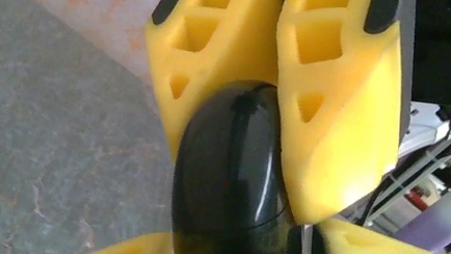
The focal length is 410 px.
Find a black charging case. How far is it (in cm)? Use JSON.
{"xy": [230, 224], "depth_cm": 6.6}
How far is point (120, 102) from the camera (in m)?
0.649
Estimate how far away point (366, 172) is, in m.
0.078
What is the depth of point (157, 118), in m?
0.677
